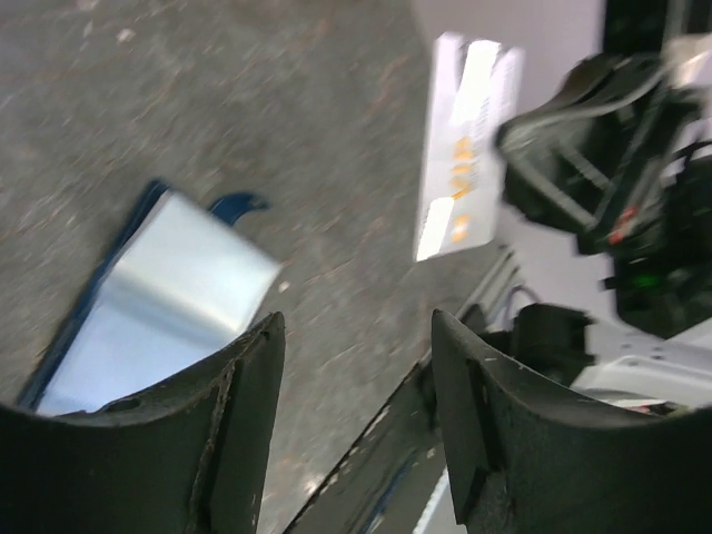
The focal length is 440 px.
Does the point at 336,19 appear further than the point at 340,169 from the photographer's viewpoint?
Yes

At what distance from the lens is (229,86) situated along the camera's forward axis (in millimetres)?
347

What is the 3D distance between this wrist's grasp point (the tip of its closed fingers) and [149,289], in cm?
16.4

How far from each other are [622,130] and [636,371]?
0.282 meters

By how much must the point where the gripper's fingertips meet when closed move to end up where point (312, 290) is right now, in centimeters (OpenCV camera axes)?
(-4.1, 0.0, 22.5)

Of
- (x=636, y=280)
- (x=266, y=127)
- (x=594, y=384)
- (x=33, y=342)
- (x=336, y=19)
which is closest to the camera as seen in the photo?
(x=33, y=342)

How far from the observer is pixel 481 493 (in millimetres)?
90

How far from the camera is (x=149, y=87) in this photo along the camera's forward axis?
292 mm

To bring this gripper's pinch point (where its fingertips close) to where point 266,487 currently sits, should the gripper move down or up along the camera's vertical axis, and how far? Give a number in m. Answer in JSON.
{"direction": "down", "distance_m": 0.133}

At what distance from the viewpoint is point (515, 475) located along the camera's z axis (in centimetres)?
7.0

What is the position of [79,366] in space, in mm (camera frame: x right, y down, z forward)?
(-145, 50, 221)

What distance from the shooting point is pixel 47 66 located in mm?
245

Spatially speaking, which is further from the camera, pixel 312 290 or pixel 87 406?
pixel 312 290

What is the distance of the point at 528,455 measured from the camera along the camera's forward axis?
6.4 cm

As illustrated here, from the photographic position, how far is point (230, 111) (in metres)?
0.343

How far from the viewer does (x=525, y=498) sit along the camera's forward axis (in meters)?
0.066

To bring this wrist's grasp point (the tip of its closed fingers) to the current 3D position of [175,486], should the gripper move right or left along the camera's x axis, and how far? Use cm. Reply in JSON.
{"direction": "left", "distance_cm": 2.5}

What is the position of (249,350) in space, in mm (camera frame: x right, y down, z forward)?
(-28, 20, 107)

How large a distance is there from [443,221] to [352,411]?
24.8 cm

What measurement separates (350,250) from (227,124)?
0.527 ft

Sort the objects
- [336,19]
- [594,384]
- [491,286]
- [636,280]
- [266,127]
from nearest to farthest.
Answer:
1. [636,280]
2. [266,127]
3. [594,384]
4. [336,19]
5. [491,286]

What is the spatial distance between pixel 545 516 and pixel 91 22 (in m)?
0.342

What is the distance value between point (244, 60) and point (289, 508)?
0.356 metres

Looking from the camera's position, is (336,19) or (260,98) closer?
(260,98)

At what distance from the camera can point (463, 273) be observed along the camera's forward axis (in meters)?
0.611

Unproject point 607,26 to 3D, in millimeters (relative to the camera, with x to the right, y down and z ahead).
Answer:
(153, -151, 268)

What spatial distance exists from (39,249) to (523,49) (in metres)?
0.663
